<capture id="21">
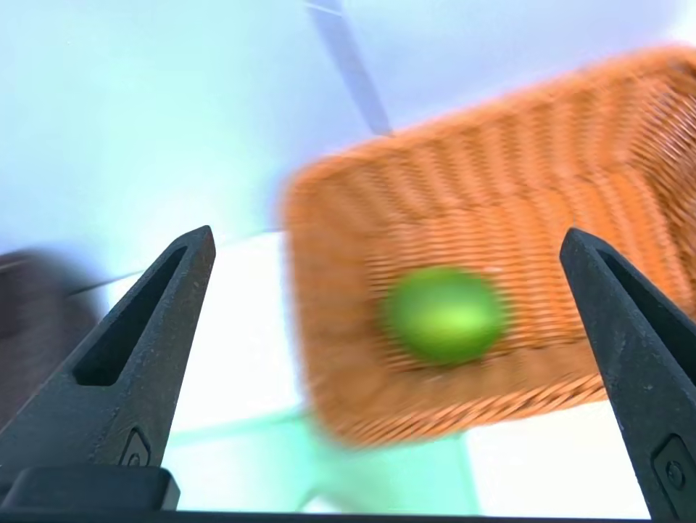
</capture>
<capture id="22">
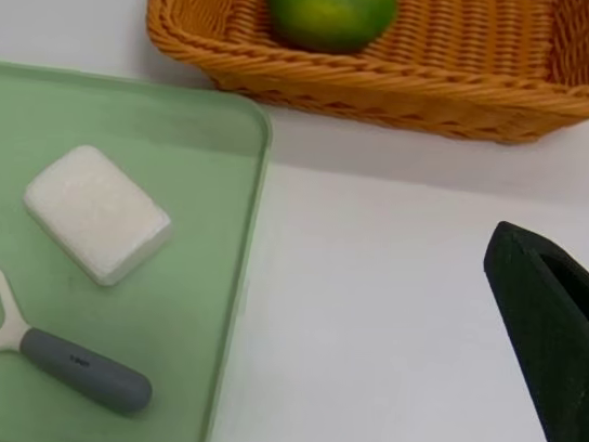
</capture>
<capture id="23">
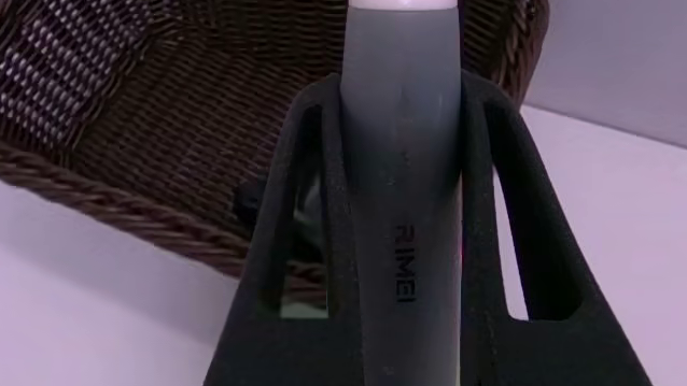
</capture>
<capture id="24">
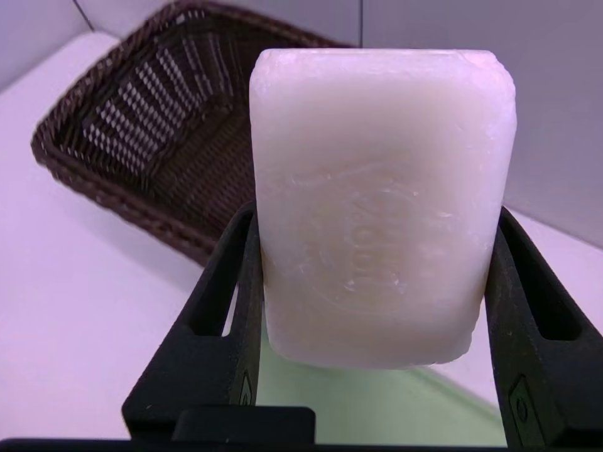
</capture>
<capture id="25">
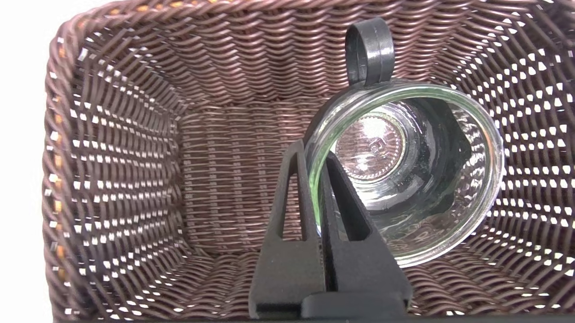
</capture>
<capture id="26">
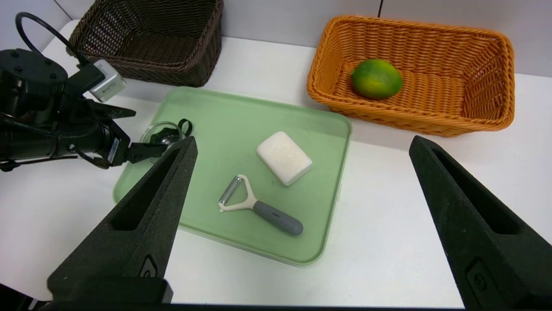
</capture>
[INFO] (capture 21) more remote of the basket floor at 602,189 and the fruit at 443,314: The basket floor
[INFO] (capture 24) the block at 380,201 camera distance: 10cm
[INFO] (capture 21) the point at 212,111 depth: 29cm
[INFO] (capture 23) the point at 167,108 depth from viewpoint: 45cm
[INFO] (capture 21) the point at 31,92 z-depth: 25cm
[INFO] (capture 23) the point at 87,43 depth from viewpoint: 44cm
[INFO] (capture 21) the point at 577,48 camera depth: 30cm
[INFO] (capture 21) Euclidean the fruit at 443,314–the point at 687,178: 19cm
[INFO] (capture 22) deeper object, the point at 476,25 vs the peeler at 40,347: The point at 476,25
